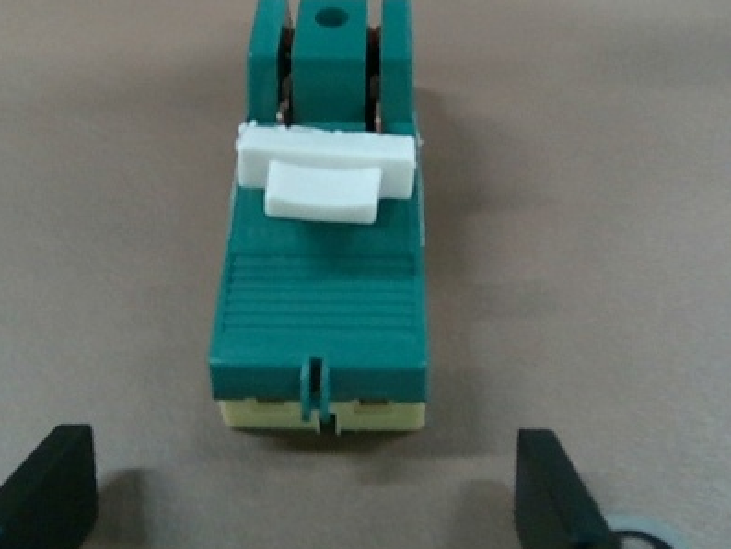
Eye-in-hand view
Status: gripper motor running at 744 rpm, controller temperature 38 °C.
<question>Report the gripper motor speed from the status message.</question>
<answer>The gripper motor is running at 744 rpm.</answer>
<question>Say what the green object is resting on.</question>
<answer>a brownish-grey surface</answer>
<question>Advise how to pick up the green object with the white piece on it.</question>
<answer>Grip it gently by both sides of its green body, keeping clear of the exposed metal parts.</answer>
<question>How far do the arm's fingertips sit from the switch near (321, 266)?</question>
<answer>roughly 4.9 centimeters</answer>
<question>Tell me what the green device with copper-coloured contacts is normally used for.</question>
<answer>connecting and disconnecting an electrical circuit</answer>
